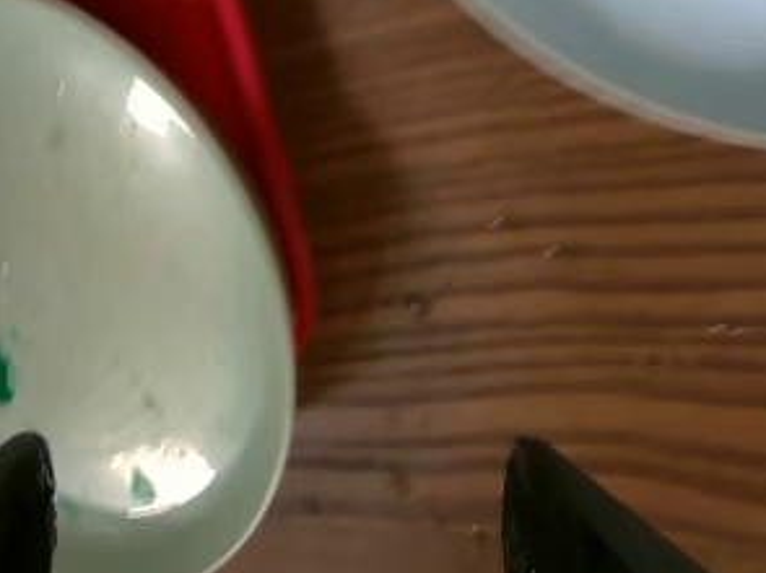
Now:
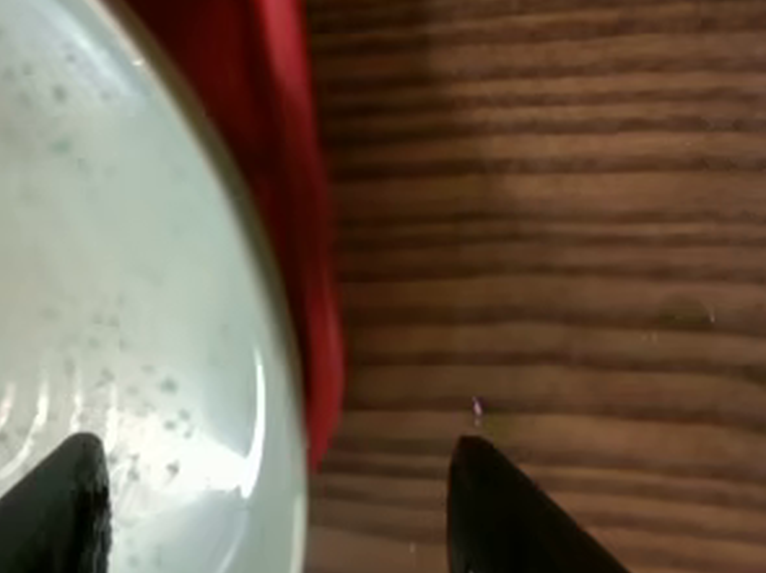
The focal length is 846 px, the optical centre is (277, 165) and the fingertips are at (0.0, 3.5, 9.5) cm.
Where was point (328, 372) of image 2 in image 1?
[304, 281]
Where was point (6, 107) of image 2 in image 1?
[100, 145]
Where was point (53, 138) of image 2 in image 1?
[128, 160]
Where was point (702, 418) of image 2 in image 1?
[536, 286]
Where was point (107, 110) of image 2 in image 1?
[158, 139]
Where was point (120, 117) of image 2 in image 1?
[166, 142]
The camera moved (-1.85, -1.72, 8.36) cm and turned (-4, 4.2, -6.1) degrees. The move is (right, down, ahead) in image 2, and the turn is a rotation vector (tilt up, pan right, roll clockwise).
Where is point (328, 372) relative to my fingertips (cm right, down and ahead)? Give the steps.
Match in image 1: (304, 281)
Lens distortion: small
Without the rotation = (304, 281) rotated by (4, -4.2, 6.1) degrees = (233, 220)
Shift in y = 220 - 372 = -152 px
Pixels from centre = 220 - 165 = 55 px
Depth = (focal length · move down - pixels from centre · move ahead) / shift = (846 · (-1.72) - 55 · 8.36) / (-152) = (-1455.12 - 459.8) / (-152) = -1914.92 / (-152) = 12.6 cm
Right of the camera = (x - centre x) · depth / focal length = (328 - 277) · 12.6 / 846 = 0.8 cm
Down from the camera = (y - centre y) · depth / focal length = (372 - 165) · 12.6 / 846 = 3.1 cm
From the fingertips = (right, down, depth) - fingertips = (0.8, 3.1, 12.6) - (0.0, 3.5, 9.5) = (0.8, -0.4, 3.1) cm
Is that point where the fingertips would close? no
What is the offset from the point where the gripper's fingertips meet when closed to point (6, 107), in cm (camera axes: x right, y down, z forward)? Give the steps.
Match in image 1: (100, 145)
Lens distortion: small
Without the rotation = (100, 145) rotated by (4, -4.2, 6.1) degrees = (40, 62)
Shift in y = 62 - 107 = -45 px
Pixels from centre = 62 - 165 = -103 px
Depth = (focal length · move down - pixels from centre · move ahead) / shift = (846 · (-1.72) - (-103) · 8.36) / (-45) = (-1455.12 - (-861.08)) / (-45) = -594.04 / (-45) = 13.2 cm
Right of the camera = (x - centre x) · depth / focal length = (6 - 277) · 13.2 / 846 = -4.2 cm
Down from the camera = (y - centre y) · depth / focal length = (107 - 165) · 13.2 / 846 = -0.9 cm
From the fingertips = (right, down, depth) - fingertips = (-4.2, -0.9, 13.2) - (0.0, 3.5, 9.5) = (-4.2, -4.4, 3.7) cm
Is that point where the fingertips would close? no
